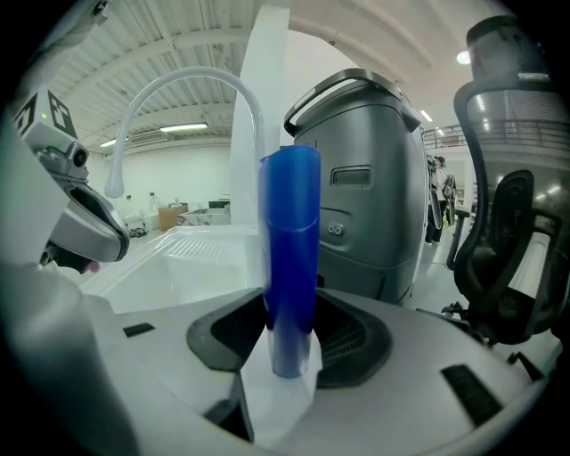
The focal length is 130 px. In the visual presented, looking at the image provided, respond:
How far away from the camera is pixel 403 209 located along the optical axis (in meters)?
0.293

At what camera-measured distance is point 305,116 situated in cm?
49.6

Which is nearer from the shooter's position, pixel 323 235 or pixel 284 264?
pixel 284 264

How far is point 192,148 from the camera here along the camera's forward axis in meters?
3.316

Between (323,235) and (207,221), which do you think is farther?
(207,221)

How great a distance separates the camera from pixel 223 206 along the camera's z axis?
1.654 meters

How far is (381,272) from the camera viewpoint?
319 millimetres

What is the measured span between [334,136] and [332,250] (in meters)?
0.366

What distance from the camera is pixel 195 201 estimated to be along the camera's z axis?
11.983 ft

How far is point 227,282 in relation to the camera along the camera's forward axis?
0.392 metres

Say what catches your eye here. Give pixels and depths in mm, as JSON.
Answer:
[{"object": "dark grey bin", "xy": [373, 178], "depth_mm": 303}, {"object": "blue bottle", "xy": [290, 232], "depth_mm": 58}]

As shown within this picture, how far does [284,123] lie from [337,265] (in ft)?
2.095

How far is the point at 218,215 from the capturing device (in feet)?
2.959

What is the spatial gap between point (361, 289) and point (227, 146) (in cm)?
464.0

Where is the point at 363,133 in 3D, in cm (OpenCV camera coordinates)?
(20.2, -24.8, 30.0)

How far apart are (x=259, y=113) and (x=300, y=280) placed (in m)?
0.198

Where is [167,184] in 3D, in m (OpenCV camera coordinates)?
(-3.857, -1.246, 3.324)

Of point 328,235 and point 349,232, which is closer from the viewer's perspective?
point 349,232
